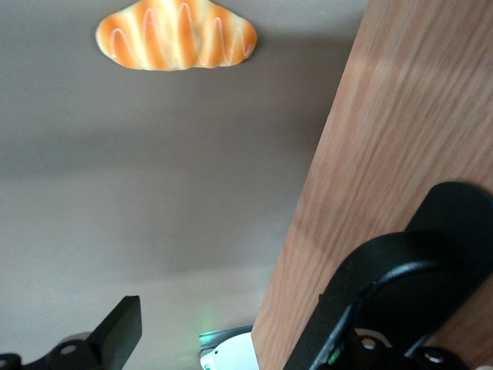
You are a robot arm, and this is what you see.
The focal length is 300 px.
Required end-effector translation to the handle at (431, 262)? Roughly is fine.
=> In gripper coordinates, the offset from the fingertips to the handle at (431, 262) is 71 millimetres right, 39 millimetres up and 62 millimetres back.
